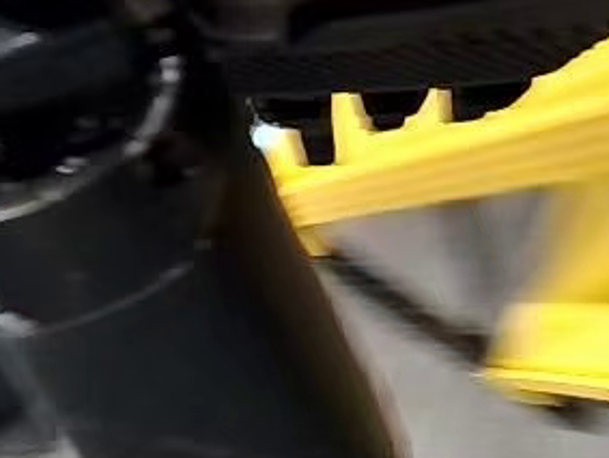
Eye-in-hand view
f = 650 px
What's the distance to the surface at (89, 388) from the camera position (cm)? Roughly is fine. 6 centimetres
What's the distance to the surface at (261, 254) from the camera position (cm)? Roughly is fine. 6 centimetres
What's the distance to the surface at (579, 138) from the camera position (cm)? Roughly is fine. 29 centimetres
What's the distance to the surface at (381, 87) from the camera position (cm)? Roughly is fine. 7 centimetres
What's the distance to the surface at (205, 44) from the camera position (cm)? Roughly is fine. 6 centimetres
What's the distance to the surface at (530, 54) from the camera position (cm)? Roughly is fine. 7 centimetres
